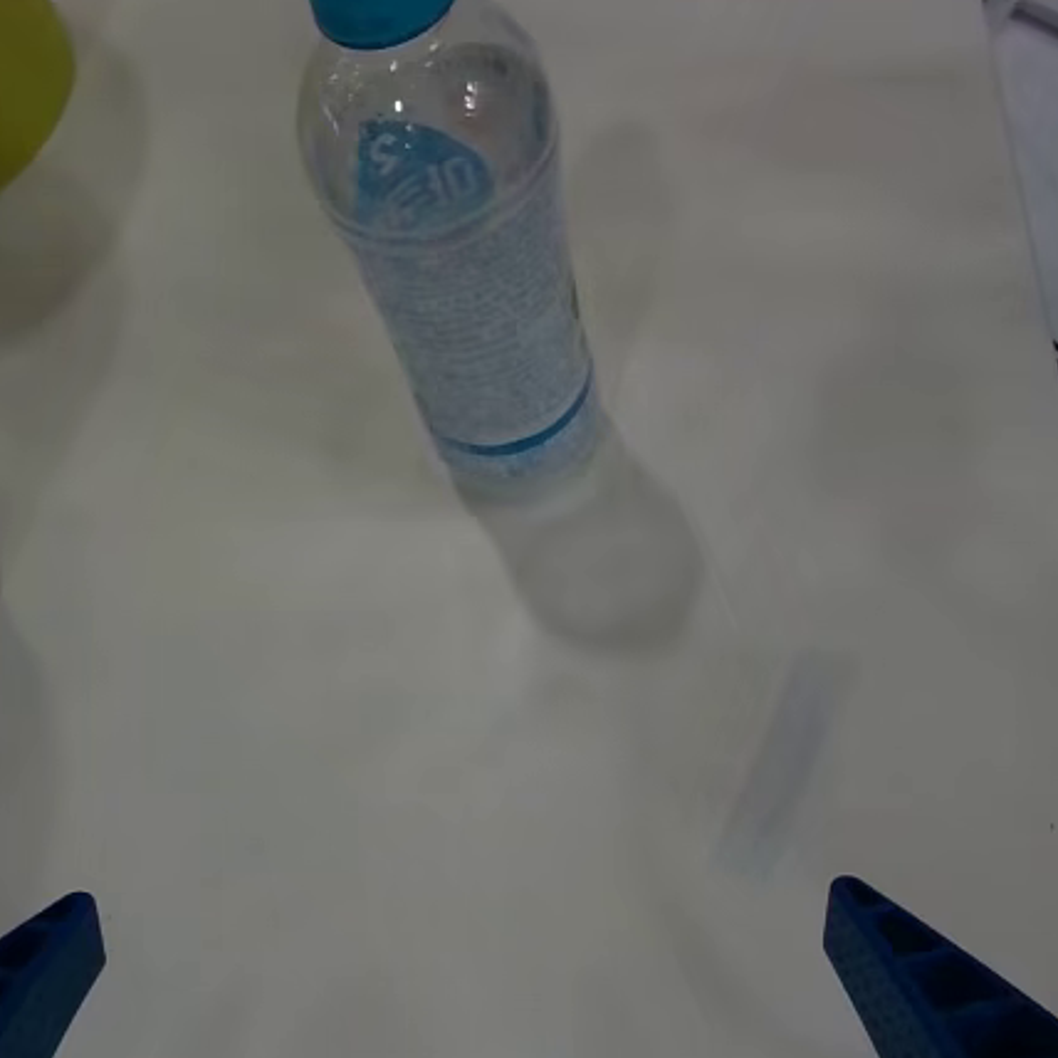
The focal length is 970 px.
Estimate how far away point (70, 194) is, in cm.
47.0
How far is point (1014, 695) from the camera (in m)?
0.315
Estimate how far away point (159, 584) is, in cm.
39.3
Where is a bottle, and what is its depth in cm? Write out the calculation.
Location: (453, 243)
Edge pixels: (313, 184), (558, 148)
Size in the image = sqrt((558 - 313)**2 + (184 - 148)**2) = 248 px
Real size ~ 6.1 cm
Depth = focal length * real size / size in the image = 970 * 6.1 / 248 = 23.9 cm
